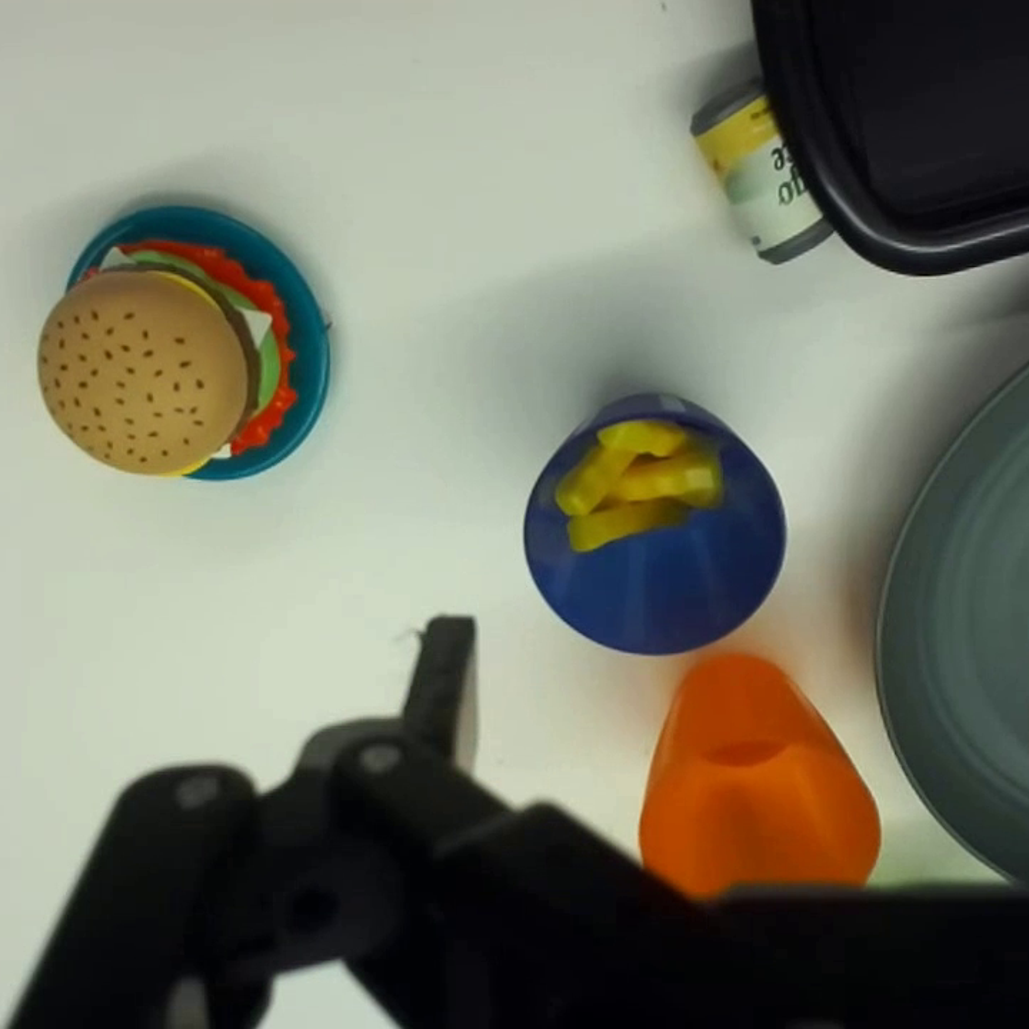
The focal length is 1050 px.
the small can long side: 5.4 centimeters
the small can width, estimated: 2.2 centimeters
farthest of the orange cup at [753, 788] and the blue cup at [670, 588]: the orange cup
